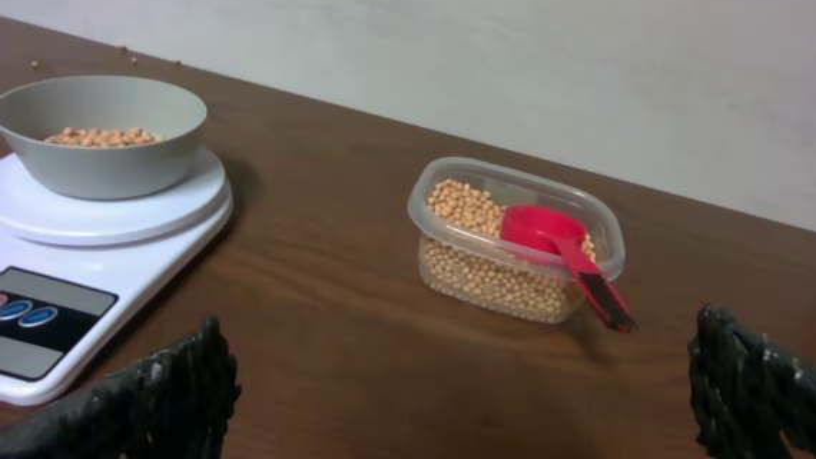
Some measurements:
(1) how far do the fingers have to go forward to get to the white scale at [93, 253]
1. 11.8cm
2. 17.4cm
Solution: 2
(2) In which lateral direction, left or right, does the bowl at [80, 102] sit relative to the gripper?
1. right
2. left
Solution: 2
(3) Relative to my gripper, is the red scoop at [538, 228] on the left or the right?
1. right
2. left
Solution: 1
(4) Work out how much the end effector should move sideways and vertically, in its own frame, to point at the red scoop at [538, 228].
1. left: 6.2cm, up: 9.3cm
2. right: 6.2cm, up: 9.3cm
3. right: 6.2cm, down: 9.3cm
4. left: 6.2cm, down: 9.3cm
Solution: 3
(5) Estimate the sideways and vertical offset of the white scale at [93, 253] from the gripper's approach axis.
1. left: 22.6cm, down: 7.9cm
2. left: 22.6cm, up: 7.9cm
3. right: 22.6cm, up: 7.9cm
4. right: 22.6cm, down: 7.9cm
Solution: 1
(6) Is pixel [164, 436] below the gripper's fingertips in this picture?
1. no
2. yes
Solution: 2
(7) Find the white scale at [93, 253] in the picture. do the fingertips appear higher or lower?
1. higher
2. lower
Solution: 2
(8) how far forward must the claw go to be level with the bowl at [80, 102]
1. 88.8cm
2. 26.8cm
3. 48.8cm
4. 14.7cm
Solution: 2
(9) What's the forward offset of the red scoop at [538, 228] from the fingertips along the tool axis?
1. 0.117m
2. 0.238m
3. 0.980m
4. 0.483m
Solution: 2
